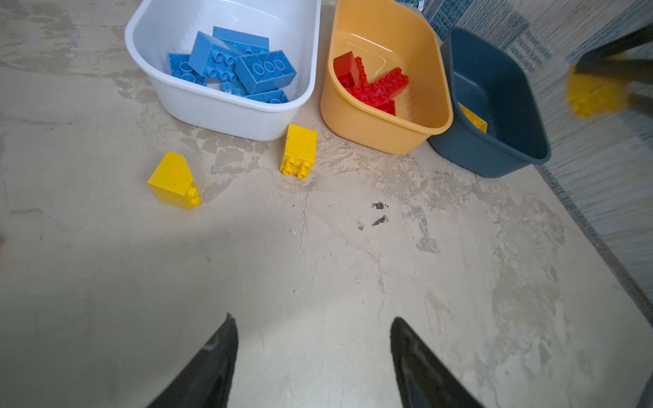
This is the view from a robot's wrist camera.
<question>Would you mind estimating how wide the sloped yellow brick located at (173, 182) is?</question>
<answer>3.2 centimeters</answer>
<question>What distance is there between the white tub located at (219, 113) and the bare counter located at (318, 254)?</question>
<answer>15.6 centimeters</answer>
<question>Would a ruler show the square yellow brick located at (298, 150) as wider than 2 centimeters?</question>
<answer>yep</answer>
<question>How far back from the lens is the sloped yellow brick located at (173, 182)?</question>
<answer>18.3 centimeters</answer>
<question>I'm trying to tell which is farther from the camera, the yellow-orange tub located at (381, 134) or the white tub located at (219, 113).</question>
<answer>the yellow-orange tub</answer>
